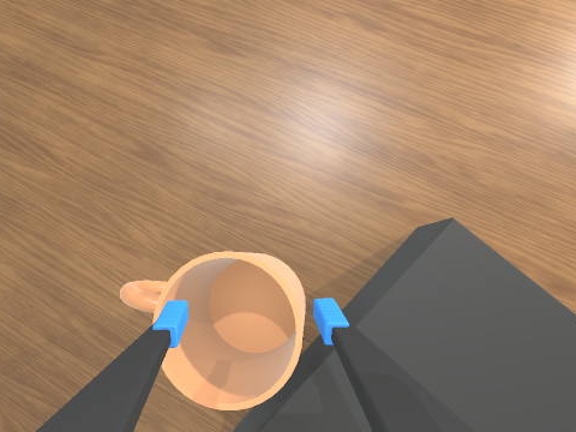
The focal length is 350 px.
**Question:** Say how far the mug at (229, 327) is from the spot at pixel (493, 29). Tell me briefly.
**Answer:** approx 27.9 centimeters

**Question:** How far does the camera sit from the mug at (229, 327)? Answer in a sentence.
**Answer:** Its depth is about 24.2 centimeters.

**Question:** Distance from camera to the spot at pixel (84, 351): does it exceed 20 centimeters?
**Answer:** Yes.

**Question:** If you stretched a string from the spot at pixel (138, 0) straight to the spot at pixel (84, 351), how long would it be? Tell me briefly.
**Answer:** Around 28.8 centimeters, point to point.

